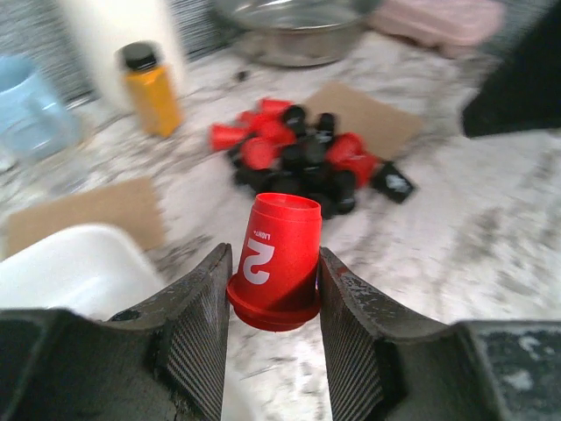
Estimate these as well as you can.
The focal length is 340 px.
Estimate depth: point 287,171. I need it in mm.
365 millimetres.
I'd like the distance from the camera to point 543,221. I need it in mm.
354 millimetres.
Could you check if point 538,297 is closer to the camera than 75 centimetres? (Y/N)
Y.
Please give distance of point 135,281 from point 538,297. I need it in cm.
36.0 centimetres.
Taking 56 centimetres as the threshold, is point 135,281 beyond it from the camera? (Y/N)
N.
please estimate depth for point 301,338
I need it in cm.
28.4 centimetres.
